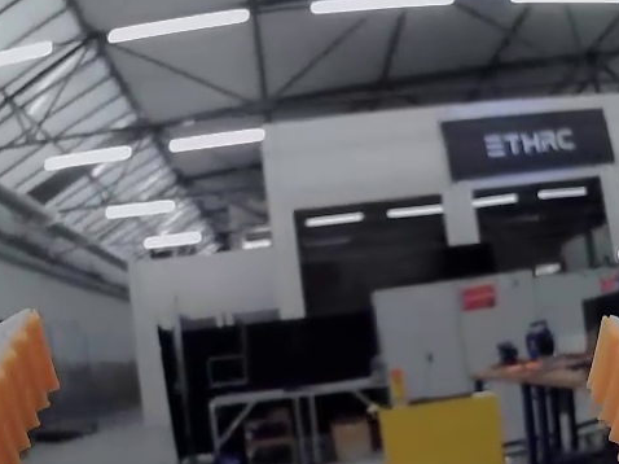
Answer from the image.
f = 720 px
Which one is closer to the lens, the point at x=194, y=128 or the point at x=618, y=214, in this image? The point at x=618, y=214.
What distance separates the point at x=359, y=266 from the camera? About 6.30m.
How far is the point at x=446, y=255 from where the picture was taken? About 6.17m.
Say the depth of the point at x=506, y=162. About 5.97m.
